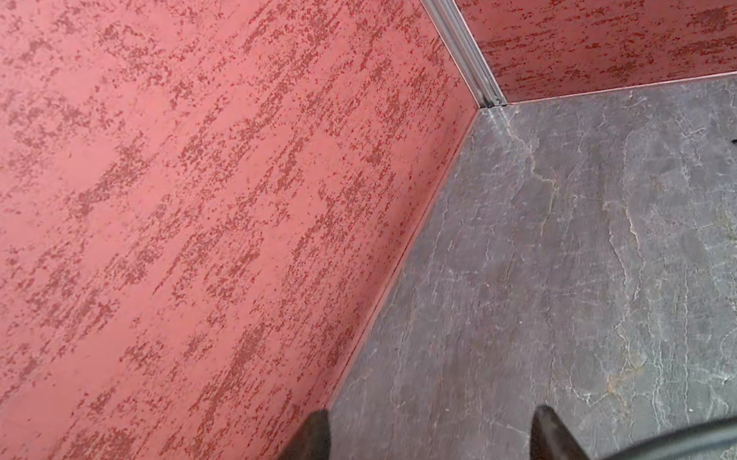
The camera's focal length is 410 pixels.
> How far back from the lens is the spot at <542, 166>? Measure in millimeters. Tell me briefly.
Relative to the camera, the spot at <542, 166> sits at a depth of 507 mm.
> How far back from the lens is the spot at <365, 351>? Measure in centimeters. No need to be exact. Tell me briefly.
The spot at <365, 351> lies at roughly 53 cm from the camera.
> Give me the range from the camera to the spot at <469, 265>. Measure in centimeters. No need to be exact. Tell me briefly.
The spot at <469, 265> lies at roughly 50 cm from the camera.
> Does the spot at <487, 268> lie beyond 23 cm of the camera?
yes
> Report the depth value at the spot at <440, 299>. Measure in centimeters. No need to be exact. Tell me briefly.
Relative to the camera, the spot at <440, 299> sits at a depth of 50 cm.
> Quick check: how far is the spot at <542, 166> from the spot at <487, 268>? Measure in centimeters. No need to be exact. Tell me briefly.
As the crow flies, the spot at <542, 166> to the spot at <487, 268> is 15 cm.
